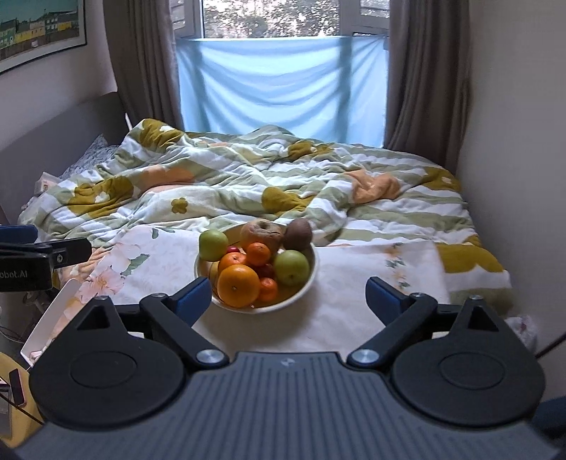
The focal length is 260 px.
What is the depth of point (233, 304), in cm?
32.8
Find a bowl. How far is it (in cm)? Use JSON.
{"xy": [287, 294], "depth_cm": 37.6}
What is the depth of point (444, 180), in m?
0.987
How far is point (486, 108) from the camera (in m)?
0.827
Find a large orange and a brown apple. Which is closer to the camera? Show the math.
Large orange: pixel (238, 281), depth ≈ 32.6 cm
Brown apple: pixel (260, 230), depth ≈ 41.1 cm
Comparison: 32.6 < 41.1
Answer: large orange
